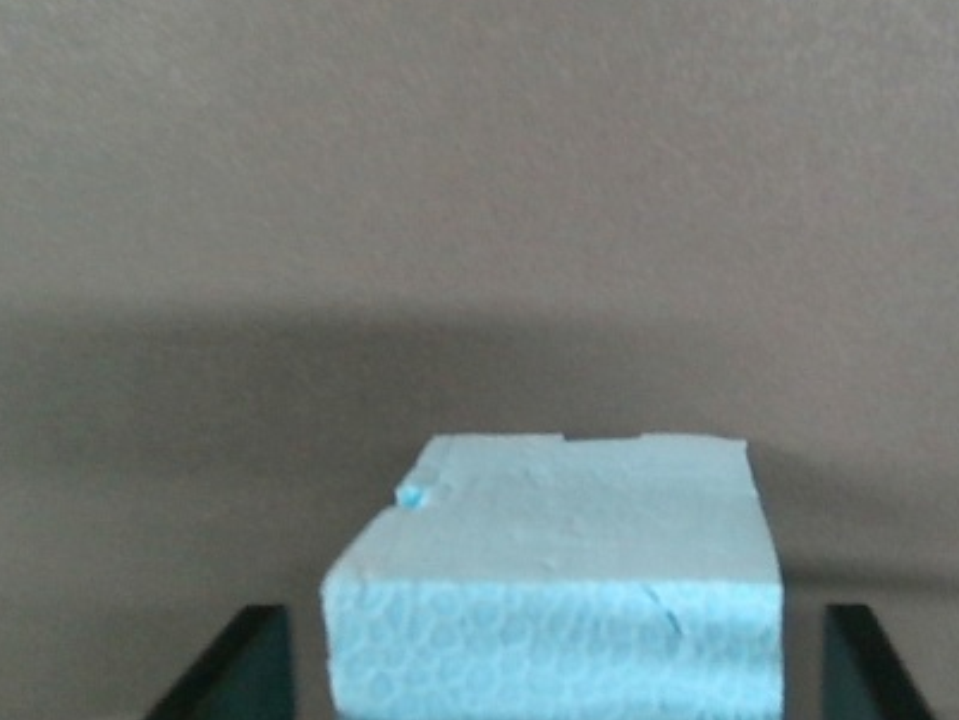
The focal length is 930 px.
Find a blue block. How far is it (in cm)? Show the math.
Pixel: (558, 644)
Endpoints: (331, 659), (780, 659)
Size in pixels = 780 - 331 = 449 px
Physical size ≈ 5.6 cm
Depth = focal length × physical size / size in pixels = 930 × 5.6 / 449 = 11.6 cm
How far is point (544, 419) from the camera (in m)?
0.177
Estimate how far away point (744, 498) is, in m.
0.144
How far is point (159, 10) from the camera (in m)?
0.167
